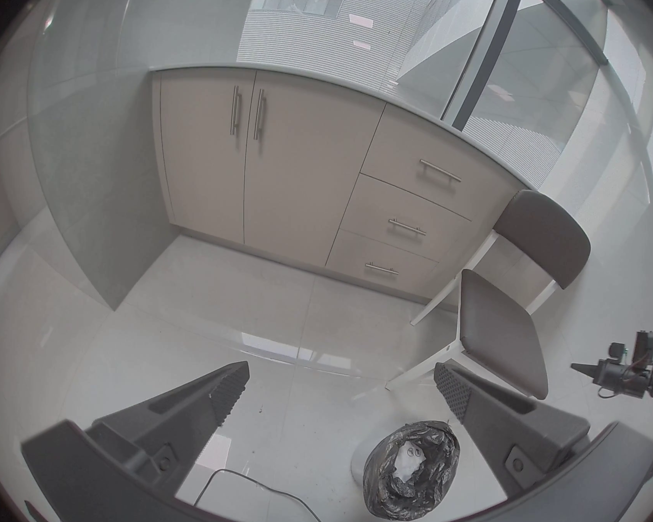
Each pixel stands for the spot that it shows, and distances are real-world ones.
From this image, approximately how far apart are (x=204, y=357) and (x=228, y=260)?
469 mm

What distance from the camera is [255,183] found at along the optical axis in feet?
2.148

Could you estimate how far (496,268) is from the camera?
737 millimetres

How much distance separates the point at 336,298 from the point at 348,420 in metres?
0.518

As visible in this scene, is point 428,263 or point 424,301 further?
point 424,301

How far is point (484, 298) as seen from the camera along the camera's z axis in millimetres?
502

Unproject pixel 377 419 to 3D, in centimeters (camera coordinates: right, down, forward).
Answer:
(17.7, 56.5, 57.3)

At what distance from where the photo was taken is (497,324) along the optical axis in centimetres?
42.6

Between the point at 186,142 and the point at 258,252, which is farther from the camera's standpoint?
the point at 258,252

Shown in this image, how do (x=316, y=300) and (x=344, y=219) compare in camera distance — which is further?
(x=316, y=300)

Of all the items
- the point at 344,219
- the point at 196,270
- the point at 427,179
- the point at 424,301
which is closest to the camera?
the point at 427,179

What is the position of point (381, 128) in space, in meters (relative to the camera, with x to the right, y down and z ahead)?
(0.148, -0.373, 0.484)

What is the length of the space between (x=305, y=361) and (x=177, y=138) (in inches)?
36.79

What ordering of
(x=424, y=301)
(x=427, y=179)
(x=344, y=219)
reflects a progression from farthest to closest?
(x=424, y=301) → (x=344, y=219) → (x=427, y=179)

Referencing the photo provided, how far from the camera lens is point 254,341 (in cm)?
68.3

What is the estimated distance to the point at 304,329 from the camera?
0.771 metres

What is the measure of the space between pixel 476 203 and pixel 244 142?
800 millimetres

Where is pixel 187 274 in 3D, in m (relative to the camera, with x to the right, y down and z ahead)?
(-0.628, 0.055, 0.794)

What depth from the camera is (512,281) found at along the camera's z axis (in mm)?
770

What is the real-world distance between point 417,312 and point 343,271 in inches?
18.97

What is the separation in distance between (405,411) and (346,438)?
0.260 metres

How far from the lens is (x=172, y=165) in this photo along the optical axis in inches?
24.39

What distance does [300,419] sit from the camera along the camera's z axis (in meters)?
0.530
